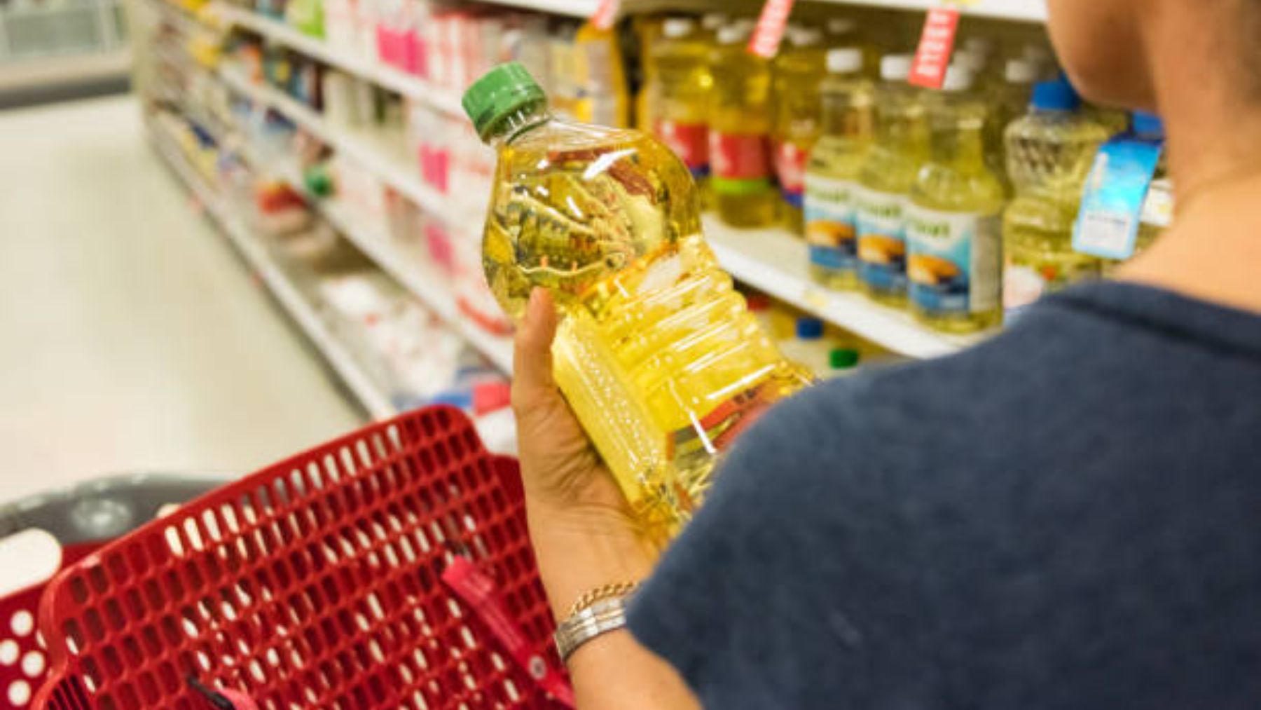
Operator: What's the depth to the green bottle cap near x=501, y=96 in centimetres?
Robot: 103.3 cm.
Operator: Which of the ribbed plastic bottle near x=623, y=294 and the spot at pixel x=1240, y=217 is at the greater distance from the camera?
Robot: The ribbed plastic bottle near x=623, y=294.
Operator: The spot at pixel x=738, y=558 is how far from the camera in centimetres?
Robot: 70.2 cm.
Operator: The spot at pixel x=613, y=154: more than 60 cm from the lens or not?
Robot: Yep.
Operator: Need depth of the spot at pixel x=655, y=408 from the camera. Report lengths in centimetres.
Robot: 103.7 cm.
